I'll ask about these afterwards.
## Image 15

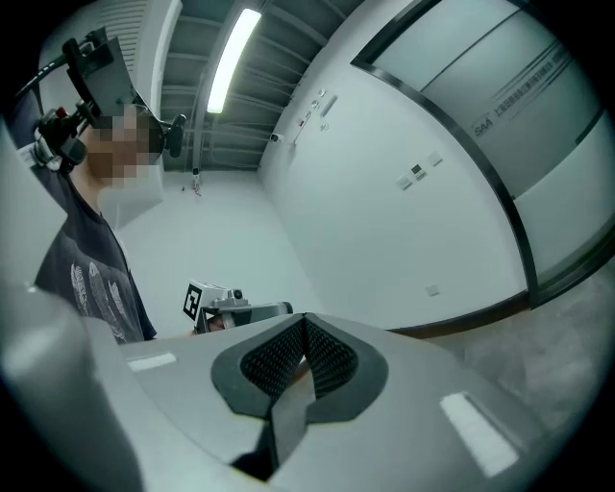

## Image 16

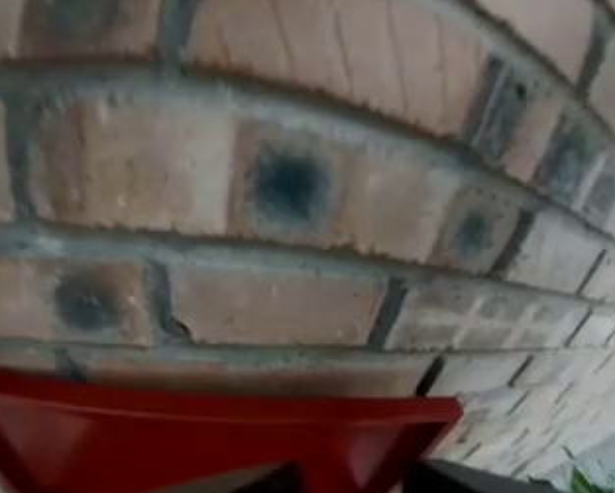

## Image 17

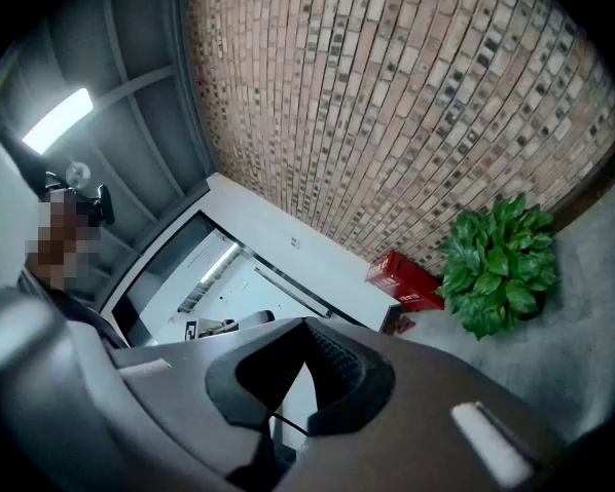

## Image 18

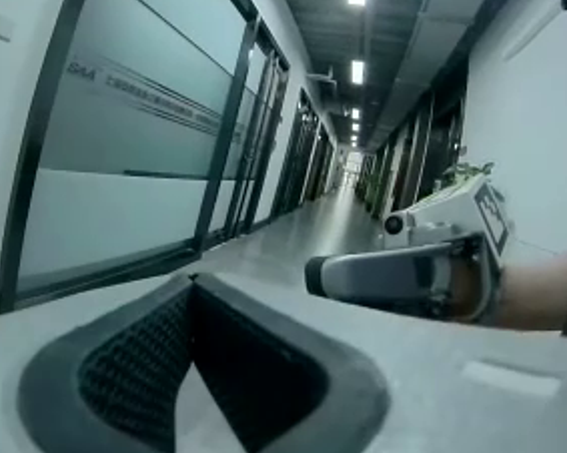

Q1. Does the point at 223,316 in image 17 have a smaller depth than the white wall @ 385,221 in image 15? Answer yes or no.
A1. No.

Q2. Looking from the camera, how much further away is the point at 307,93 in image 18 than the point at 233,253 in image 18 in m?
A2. 1.06

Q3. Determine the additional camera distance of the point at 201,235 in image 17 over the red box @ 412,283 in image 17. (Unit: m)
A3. 0.96

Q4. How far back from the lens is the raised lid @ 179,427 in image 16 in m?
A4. 0.14

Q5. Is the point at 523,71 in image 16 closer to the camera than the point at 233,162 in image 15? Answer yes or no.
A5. Yes.

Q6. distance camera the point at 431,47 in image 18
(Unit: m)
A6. 3.30

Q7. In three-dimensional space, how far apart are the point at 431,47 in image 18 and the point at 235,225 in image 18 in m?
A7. 3.32

